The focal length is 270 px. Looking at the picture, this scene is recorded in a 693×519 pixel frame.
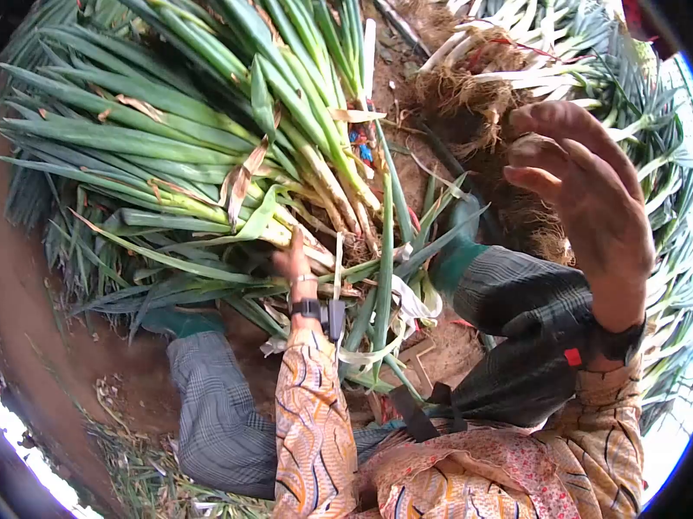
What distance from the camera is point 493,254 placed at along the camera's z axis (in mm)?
394

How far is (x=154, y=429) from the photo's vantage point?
804 millimetres

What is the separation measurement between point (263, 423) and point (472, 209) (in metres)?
0.615

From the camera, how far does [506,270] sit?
1.114 ft

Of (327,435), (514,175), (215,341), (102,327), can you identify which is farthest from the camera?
(102,327)

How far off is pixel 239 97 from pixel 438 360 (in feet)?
2.591

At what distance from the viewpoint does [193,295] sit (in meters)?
0.593

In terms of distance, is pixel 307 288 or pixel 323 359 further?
pixel 307 288

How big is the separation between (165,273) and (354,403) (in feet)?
2.192

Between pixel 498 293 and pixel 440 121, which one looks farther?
pixel 440 121

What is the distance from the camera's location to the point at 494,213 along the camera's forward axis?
60.8 centimetres

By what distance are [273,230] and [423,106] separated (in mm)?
447

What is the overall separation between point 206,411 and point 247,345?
1.352ft

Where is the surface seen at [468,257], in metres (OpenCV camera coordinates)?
(0.234, -0.003, 0.473)

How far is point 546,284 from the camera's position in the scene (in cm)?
26.2

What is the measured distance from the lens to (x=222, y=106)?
1.161 ft

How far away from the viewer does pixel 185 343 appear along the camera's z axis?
495mm

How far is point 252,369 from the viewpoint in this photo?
29.57 inches

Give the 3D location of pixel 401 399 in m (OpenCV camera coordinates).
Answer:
(0.091, 0.224, 0.379)

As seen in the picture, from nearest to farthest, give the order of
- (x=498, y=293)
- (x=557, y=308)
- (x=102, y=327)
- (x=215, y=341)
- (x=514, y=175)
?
(x=514, y=175) < (x=557, y=308) < (x=498, y=293) < (x=215, y=341) < (x=102, y=327)

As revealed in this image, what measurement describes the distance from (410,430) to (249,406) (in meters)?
0.301

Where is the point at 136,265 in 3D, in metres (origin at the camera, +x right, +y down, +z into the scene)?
(-0.508, 0.019, 0.502)

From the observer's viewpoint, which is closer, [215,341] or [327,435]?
[327,435]
